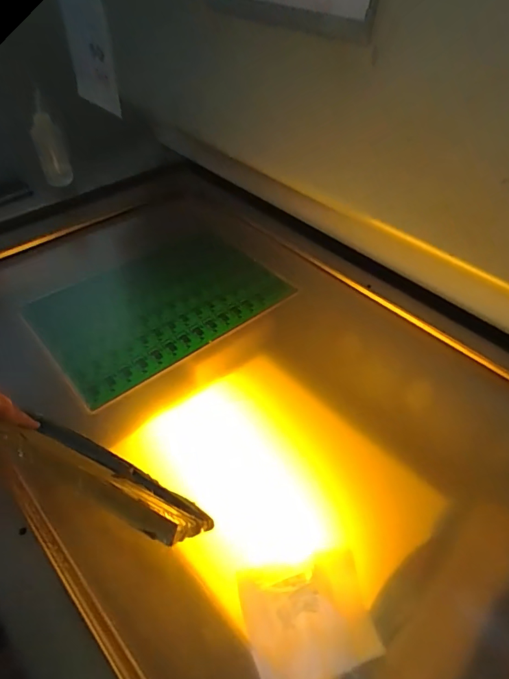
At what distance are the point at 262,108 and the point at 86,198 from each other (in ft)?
1.577

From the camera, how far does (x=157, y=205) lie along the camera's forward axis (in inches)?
41.12

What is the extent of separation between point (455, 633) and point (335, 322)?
24.40 inches

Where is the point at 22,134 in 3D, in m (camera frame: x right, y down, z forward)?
(-0.516, -0.458, 0.950)

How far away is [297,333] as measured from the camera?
1072 millimetres

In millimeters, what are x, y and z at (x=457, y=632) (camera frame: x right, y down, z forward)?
(334, 480, 699)

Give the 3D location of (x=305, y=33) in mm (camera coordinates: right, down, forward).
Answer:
(65, -388, 541)

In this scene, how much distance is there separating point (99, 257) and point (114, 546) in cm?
64.6

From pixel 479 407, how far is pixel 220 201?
765mm

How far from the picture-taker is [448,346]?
84.9 cm

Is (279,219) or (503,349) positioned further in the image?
(279,219)

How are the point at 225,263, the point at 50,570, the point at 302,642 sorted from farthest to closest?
the point at 225,263, the point at 302,642, the point at 50,570

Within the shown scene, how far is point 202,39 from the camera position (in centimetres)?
65.1

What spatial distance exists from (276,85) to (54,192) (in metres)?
0.633

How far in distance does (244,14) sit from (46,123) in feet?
1.986

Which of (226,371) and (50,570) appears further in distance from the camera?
(226,371)

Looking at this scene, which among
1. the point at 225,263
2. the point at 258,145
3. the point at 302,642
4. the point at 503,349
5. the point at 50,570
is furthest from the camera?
the point at 225,263

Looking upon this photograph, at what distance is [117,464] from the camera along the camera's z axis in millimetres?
599

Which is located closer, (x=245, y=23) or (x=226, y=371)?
(x=245, y=23)

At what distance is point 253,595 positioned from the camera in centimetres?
66.9

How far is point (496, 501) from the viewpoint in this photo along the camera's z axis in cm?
82.6

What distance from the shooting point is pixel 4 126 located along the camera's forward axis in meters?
0.940

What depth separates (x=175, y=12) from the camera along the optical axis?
623 mm
